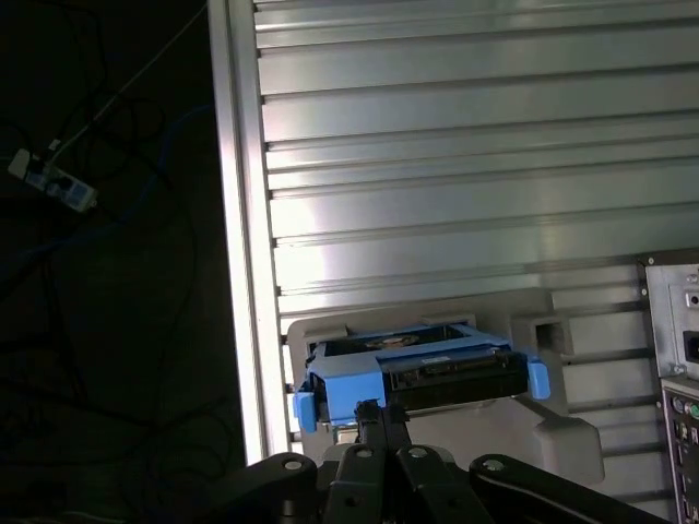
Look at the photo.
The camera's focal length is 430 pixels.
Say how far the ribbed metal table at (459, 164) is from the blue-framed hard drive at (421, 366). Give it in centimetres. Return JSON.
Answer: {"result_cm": 21.1}
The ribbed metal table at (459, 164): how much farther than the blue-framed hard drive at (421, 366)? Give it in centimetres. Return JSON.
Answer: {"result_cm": 15.5}
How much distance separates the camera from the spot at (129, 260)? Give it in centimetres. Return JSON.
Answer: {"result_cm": 114.9}
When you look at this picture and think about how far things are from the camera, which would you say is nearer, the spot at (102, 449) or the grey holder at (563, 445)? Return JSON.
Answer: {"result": "grey holder at (563, 445)"}
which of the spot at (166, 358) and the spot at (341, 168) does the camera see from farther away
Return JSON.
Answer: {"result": "spot at (166, 358)"}
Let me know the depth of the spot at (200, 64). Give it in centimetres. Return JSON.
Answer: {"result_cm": 118.3}
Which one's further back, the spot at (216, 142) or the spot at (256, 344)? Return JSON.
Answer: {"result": "spot at (216, 142)"}
